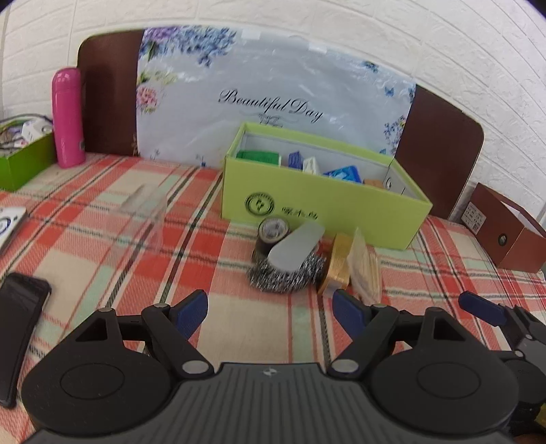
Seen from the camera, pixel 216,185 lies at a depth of 387 mm.
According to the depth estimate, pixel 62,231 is 241 mm from the camera.
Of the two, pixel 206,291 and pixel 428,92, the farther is pixel 428,92.
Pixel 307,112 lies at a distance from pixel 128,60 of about 337 mm.
